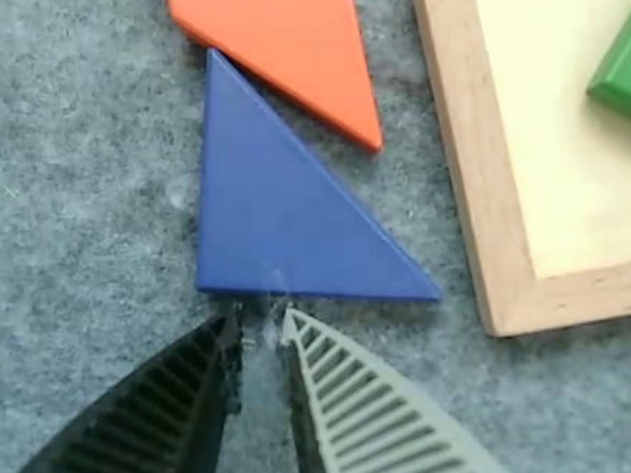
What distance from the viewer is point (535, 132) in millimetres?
131

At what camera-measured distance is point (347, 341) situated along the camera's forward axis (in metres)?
0.11

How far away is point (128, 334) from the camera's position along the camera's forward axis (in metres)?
0.13

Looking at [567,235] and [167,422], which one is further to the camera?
[567,235]

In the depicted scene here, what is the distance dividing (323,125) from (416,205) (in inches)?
0.99

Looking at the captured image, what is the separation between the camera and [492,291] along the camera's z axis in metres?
0.12

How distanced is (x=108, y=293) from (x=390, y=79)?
0.239 ft

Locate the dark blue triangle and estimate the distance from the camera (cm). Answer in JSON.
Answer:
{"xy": [276, 212], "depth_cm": 12.3}

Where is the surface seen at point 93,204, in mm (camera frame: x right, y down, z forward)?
(-46, -7, 132)

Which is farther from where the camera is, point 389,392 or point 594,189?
point 594,189

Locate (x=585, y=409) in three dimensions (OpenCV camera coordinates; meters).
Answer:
(0.053, 0.034, 0.131)

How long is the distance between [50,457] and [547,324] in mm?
87

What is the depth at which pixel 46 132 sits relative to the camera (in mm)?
133

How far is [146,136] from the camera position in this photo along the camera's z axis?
0.13 m

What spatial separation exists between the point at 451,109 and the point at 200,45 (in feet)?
0.17

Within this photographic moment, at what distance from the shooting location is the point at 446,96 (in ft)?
0.41

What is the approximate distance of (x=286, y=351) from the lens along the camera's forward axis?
0.392 ft
